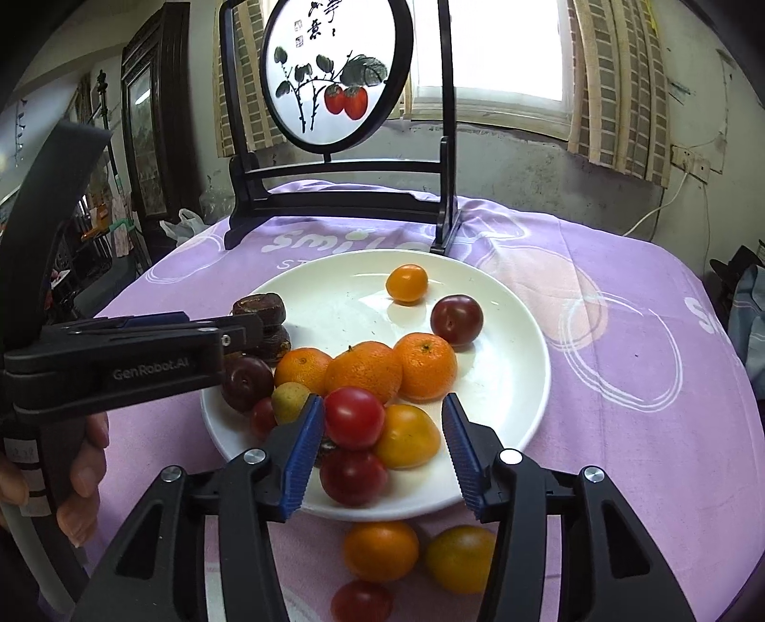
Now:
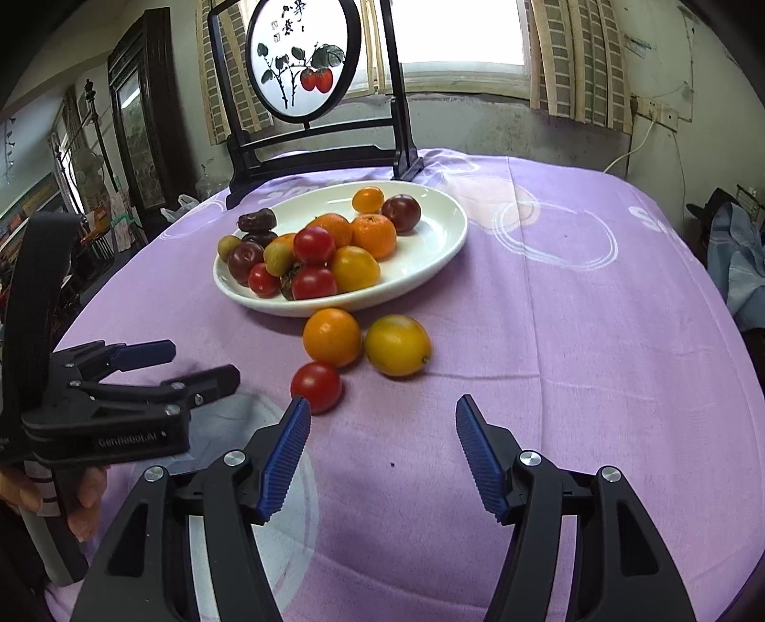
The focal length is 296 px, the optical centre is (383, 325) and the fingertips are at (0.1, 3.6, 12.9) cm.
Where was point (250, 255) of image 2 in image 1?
[251, 382]
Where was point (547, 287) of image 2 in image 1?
[622, 446]
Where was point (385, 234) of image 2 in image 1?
[446, 372]
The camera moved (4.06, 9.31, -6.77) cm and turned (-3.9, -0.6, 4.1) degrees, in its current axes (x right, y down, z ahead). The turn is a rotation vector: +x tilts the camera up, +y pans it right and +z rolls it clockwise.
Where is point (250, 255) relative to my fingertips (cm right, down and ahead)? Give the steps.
Match in image 1: (251, 382)
Lens distortion: too large to triangulate
Depth by eye ≈ 24.2 cm
Right of the camera ≈ -12.0 cm
Down from the camera ≈ -6.3 cm
Offset = (right, down, depth) - fingertips = (-12.0, -6.3, 24.2) - (0.1, 3.6, 12.9) = (-12.1, -9.9, 11.3) cm
Is that point where the fingertips would close? no
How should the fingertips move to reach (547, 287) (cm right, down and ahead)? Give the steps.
Match in image 1: (622, 446)
Lens distortion: too large to triangulate
Depth by eye ≈ 21.7 cm
Right of the camera ≈ 13.5 cm
Down from the camera ≈ -3.2 cm
Offset = (right, down, depth) - fingertips = (13.5, -3.2, 21.7) - (0.1, 3.6, 12.9) = (13.4, -6.8, 8.8) cm
Is that point where the fingertips would close? no
